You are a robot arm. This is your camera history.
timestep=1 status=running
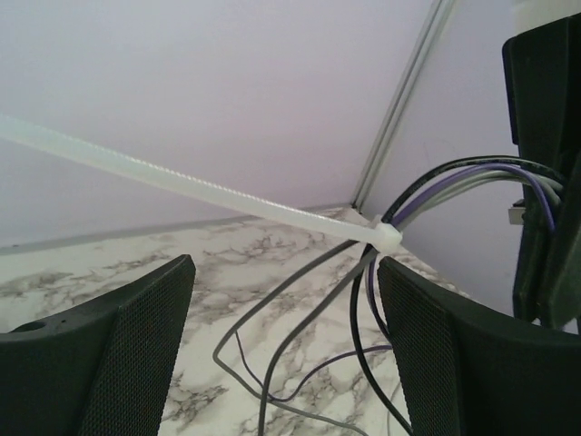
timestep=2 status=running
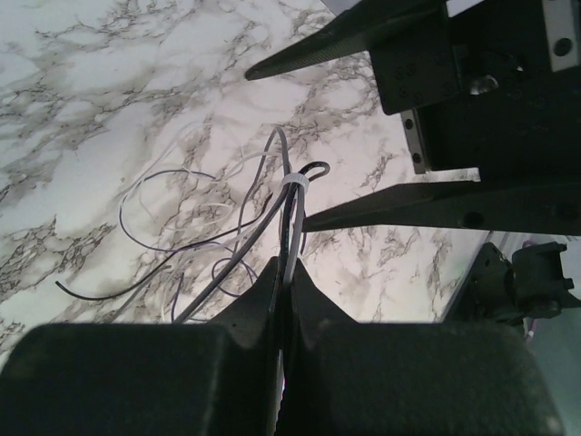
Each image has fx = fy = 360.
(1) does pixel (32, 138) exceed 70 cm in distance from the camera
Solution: nope
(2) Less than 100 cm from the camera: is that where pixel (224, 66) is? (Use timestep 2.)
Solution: yep
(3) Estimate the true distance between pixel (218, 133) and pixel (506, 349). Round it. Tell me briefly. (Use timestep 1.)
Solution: Roughly 64 cm.
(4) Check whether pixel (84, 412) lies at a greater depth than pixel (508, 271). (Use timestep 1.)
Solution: nope
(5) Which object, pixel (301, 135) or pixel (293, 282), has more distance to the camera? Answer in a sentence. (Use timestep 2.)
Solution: Pixel (301, 135), it's more distant.
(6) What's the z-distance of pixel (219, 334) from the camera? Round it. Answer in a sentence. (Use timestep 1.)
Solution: Its depth is about 48 cm.
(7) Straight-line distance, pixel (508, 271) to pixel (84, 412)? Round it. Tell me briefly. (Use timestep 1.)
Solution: Around 86 cm, point to point.
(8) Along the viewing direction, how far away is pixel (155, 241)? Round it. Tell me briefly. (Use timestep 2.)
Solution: 40 cm.
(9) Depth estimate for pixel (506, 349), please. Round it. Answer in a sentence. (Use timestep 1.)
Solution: It's about 6 cm away.
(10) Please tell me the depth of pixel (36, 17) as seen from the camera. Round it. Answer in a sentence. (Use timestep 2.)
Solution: Pixel (36, 17) sits about 43 cm away.
